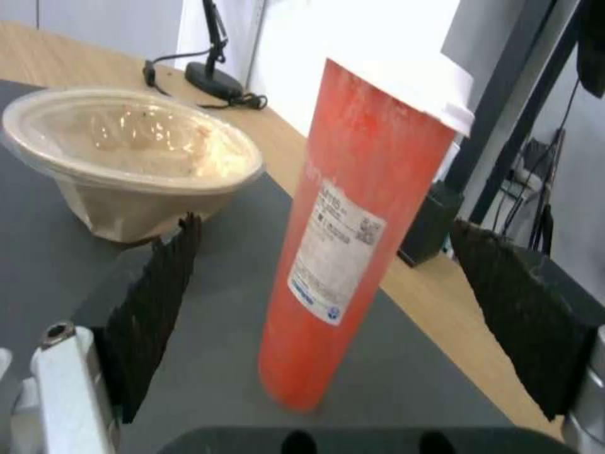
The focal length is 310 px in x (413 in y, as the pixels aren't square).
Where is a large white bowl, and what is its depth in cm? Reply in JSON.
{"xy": [135, 159], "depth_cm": 32.0}
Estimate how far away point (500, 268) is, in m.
0.098
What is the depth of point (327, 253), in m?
0.175
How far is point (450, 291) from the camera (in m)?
0.502
